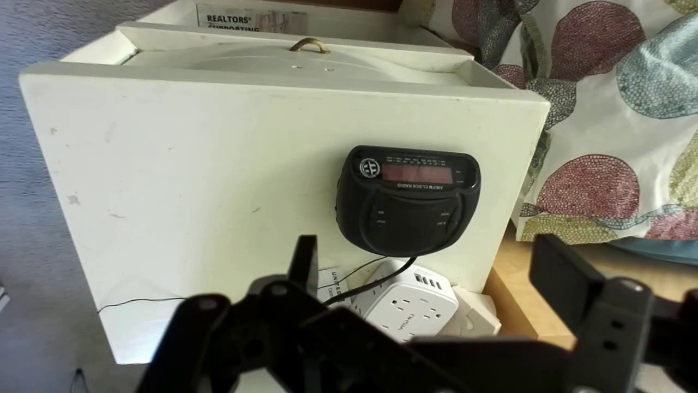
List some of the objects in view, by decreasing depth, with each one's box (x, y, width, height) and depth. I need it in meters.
- patterned bedding: [400, 0, 298, 244], 0.471 m
- white power strip: [351, 259, 107, 83], 0.444 m
- black clock radio: [335, 146, 146, 111], 0.357 m

